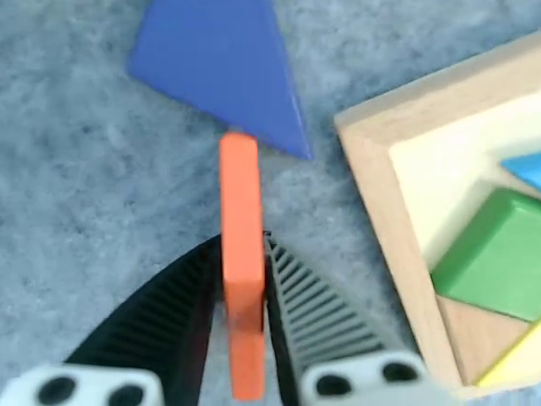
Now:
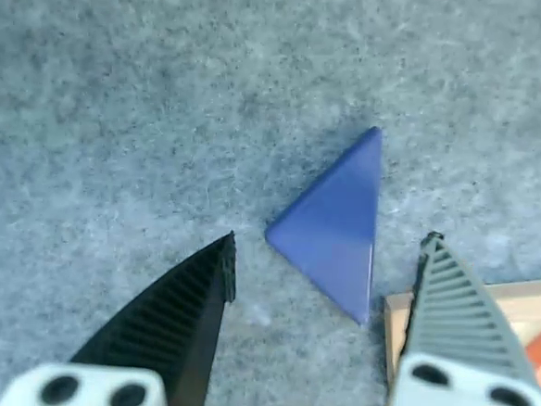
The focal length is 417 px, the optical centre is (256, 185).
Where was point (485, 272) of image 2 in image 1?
[464, 37]
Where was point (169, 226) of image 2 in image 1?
[14, 100]
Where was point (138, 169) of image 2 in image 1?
out of view
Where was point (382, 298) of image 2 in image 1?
[328, 119]
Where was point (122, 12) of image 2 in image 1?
out of view
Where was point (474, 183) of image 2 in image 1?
out of view
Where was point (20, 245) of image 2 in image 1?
out of view
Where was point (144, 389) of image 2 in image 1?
on the gripper
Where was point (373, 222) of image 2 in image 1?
[267, 1]
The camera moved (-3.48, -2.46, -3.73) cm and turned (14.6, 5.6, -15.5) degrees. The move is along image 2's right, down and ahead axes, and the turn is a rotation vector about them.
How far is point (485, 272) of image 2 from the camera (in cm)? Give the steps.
Match in image 1: (464, 37)
Lens distortion: small
Without the rotation = (464, 37) rotated by (-14.6, -5.6, 15.5) degrees = (424, 201)
Disparity in y = 201 - 272 = -71 px
Pixels from centre = 201 - 185 = 16 px
Depth = (focal length * move down - pixels from centre * move ahead) / disparity = (417 * (-2.46) - 16 * (-3.73)) / (-71) = (-1025.82 - (-59.68)) / (-71) = -966.14 / (-71) = 13.6 cm
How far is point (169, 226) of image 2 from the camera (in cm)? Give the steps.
Match in image 1: (14, 100)
Lens distortion: small
Without the rotation = (14, 100) rotated by (-14.6, -5.6, 15.5) degrees = (-14, 136)
Disparity in x = -14 - 169 = -183 px
Pixels from centre = -14 - 256 = -270 px
Depth = (focal length * move right - pixels from centre * move ahead) / disparity = (417 * (-3.48) - (-270) * (-3.73)) / (-183) = (-1451.16 - 1007.1) / (-183) = -2458.26 / (-183) = 13.4 cm
